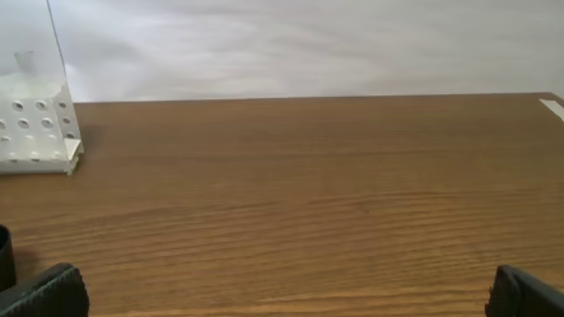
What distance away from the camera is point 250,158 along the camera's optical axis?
48.8cm

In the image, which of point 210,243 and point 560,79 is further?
point 560,79

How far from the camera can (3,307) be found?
7.4cm

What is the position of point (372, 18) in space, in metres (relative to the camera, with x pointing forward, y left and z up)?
(0.601, -0.131, 0.203)

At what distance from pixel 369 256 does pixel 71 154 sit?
32.5cm

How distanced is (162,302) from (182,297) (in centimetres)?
1.5

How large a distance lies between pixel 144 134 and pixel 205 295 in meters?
0.279

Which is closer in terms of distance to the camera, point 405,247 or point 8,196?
point 405,247

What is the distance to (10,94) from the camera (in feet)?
1.320

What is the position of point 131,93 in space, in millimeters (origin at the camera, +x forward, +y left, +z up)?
(607, 218, 94)

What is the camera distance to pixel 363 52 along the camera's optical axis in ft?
2.059

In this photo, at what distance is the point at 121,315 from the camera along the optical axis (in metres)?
0.298

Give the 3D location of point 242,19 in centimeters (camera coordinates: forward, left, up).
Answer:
(57.5, 5.4, 19.1)

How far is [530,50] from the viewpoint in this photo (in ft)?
2.190

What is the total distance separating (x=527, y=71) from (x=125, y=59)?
639 millimetres

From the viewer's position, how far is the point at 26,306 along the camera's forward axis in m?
0.077

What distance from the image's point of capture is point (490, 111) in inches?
25.07

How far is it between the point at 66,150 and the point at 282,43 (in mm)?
320

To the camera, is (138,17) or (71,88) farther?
(71,88)

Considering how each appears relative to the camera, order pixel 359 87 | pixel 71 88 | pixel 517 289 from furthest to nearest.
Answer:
pixel 359 87, pixel 71 88, pixel 517 289

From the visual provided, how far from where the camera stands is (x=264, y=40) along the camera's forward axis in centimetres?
59.5

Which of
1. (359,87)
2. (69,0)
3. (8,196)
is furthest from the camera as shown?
(359,87)

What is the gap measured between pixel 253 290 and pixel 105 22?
0.422 metres
